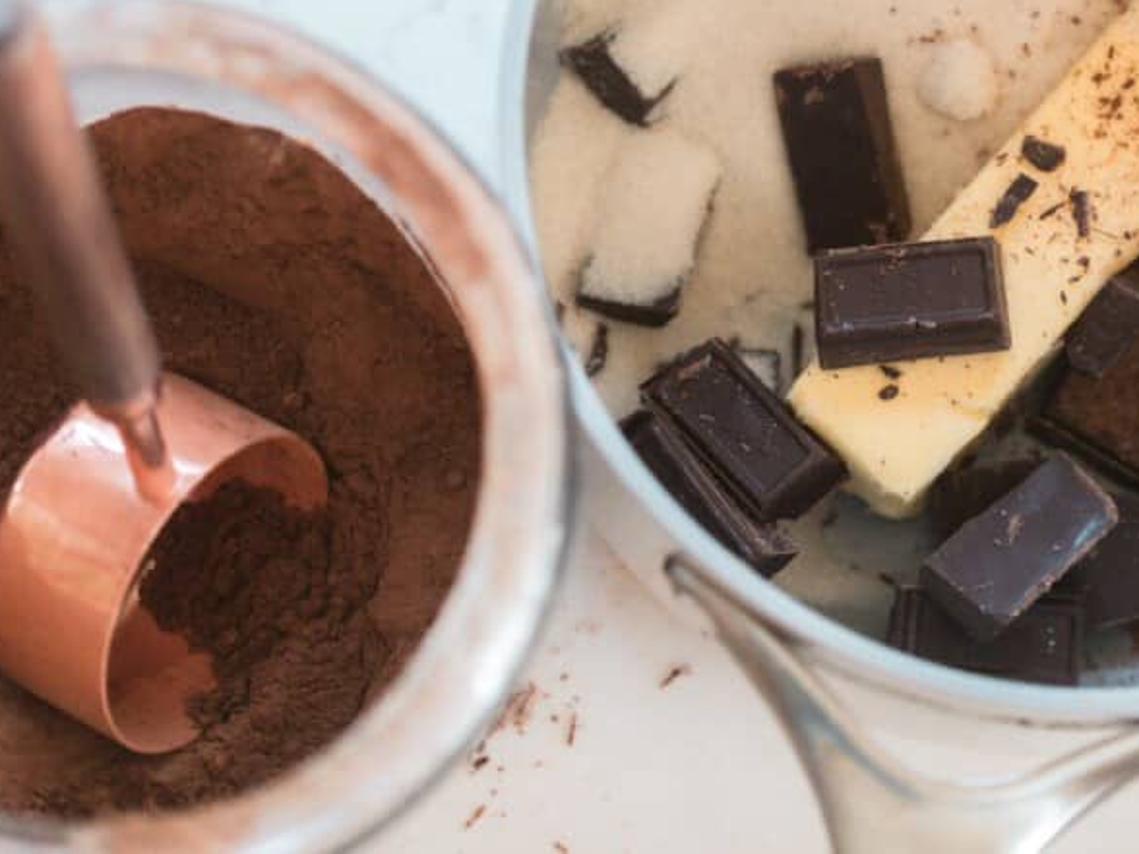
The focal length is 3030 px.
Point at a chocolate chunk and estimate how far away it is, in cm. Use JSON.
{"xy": [1017, 547], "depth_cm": 48.3}
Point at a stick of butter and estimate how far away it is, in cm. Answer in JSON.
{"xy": [1081, 194], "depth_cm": 51.1}
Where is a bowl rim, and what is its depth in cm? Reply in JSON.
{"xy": [1097, 696], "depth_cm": 43.8}
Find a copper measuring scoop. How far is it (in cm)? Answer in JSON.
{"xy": [115, 419], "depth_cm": 41.6}
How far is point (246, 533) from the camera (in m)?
0.468
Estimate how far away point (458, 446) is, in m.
0.455
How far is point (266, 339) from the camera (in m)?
0.471
